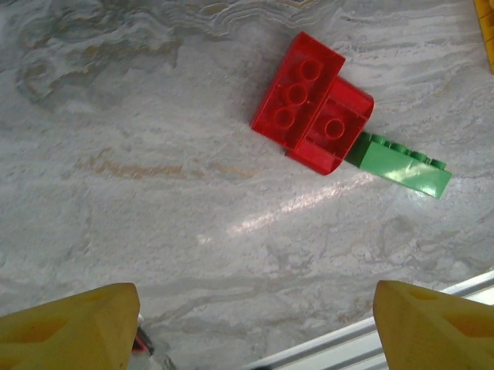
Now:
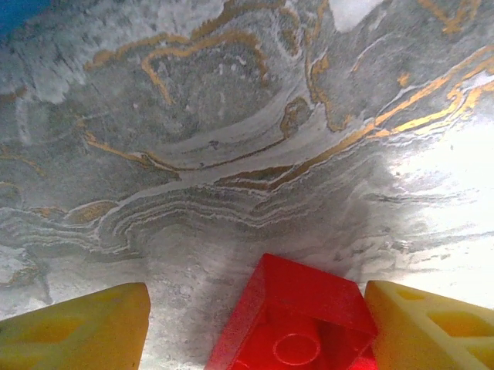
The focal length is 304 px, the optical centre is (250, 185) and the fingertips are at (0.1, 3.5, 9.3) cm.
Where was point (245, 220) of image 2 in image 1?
[286, 23]
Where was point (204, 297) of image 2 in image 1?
[258, 71]
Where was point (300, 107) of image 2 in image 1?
out of view
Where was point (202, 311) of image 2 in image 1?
[256, 80]
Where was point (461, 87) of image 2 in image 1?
out of view
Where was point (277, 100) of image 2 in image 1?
out of view
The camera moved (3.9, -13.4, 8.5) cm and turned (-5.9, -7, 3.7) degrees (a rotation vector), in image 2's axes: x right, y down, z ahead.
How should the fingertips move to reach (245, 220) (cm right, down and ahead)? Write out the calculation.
In image 1: (286, 23)
Lens distortion: small
With the camera's turn undone = (286, 23) rotated by (5.9, 7, -3.7) degrees = (315, -27)
Disparity in y = -27 - 220 = -247 px
Pixels from centre = -27 - 185 = -212 px
Depth = (focal length * move down - pixels from centre * move ahead) / disparity = (304 * (-13.4) - (-212) * 8.5) / (-247) = (-4073.6 - (-1802)) / (-247) = -2271.6 / (-247) = 9.2 cm
Right of the camera = (x - centre x) * depth / focal length = (245 - 250) * 9.2 / 304 = -0.2 cm
Down from the camera = (y - centre y) * depth / focal length = (220 - 185) * 9.2 / 304 = 1.1 cm
Offset = (right, down, depth) - fingertips = (-0.2, 1.1, 9.2) - (0.1, 3.5, 9.3) = (-0.3, -2.4, -0.1) cm
Would the fingertips close on that exact spot? no
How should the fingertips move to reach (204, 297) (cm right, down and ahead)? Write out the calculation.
In image 1: (258, 71)
Lens distortion: small
With the camera's turn undone = (258, 71) rotated by (5.9, 7, -3.7) degrees = (288, 31)
Disparity in y = 31 - 297 = -266 px
Pixels from centre = 31 - 185 = -154 px
Depth = (focal length * move down - pixels from centre * move ahead) / disparity = (304 * (-13.4) - (-154) * 8.5) / (-266) = (-4073.6 - (-1309)) / (-266) = -2764.6 / (-266) = 10.4 cm
Right of the camera = (x - centre x) * depth / focal length = (204 - 250) * 10.4 / 304 = -1.6 cm
Down from the camera = (y - centre y) * depth / focal length = (297 - 185) * 10.4 / 304 = 3.8 cm
Offset = (right, down, depth) - fingertips = (-1.6, 3.8, 10.4) - (0.1, 3.5, 9.3) = (-1.7, 0.3, 1.1) cm
Would the fingertips close on that exact spot? maybe
